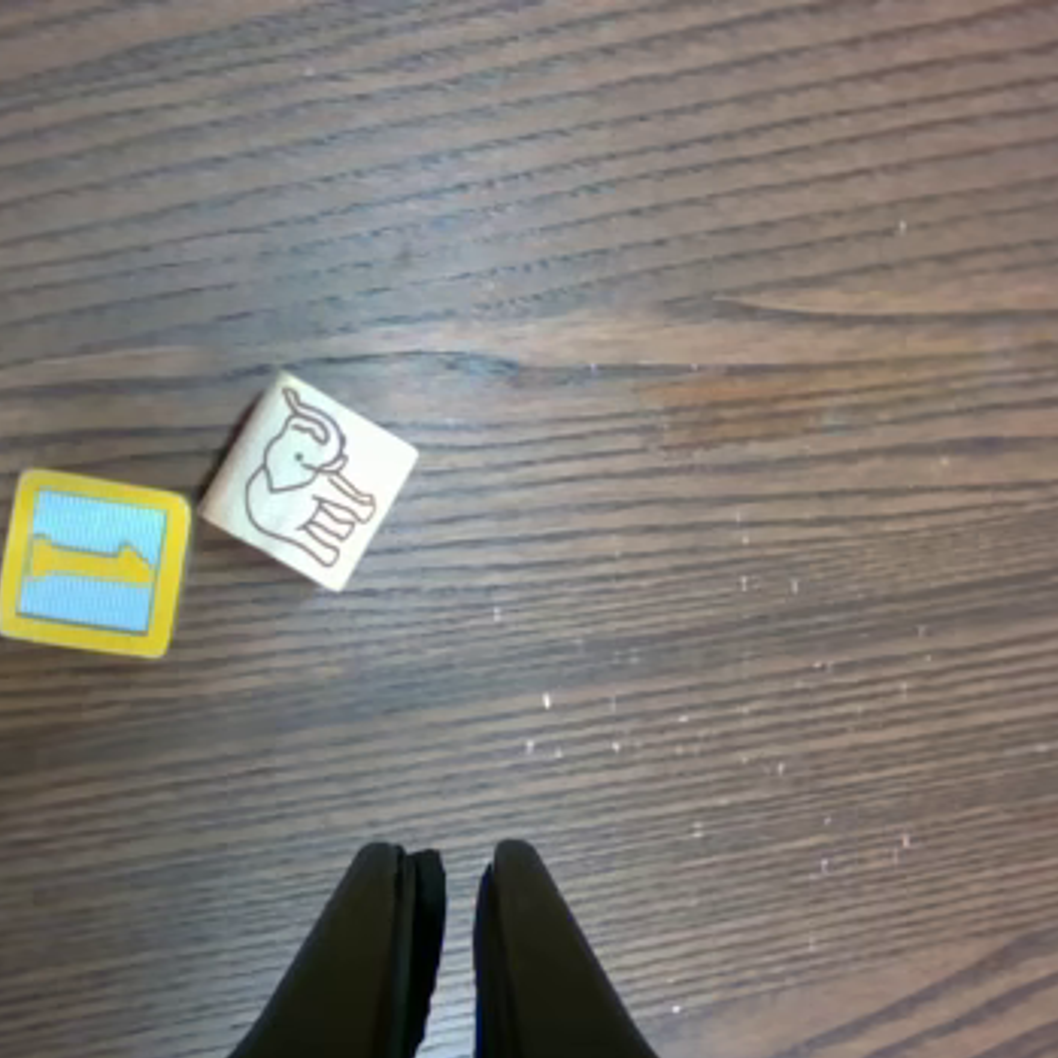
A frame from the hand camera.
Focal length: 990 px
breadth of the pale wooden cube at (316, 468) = 0.03 m
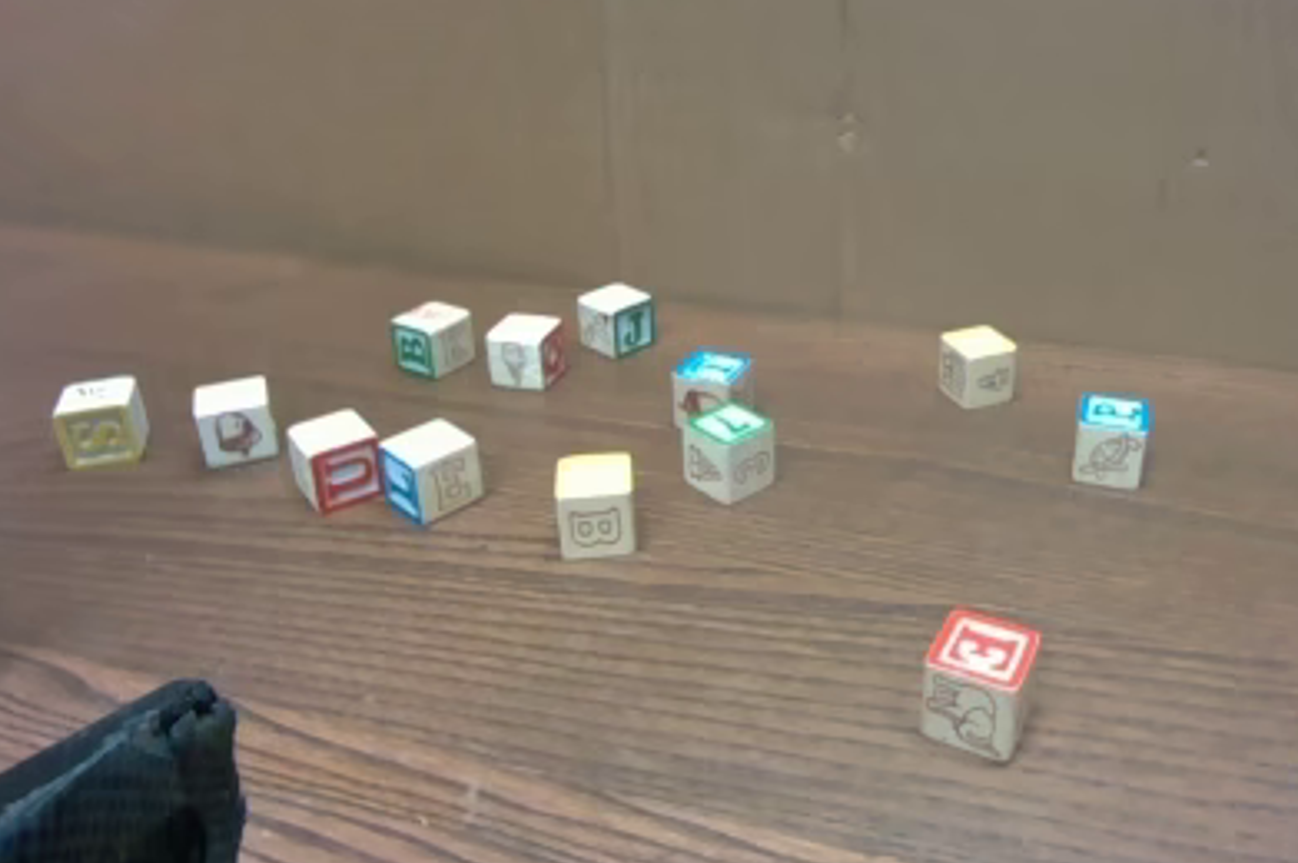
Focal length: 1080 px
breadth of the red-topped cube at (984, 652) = 0.03 m
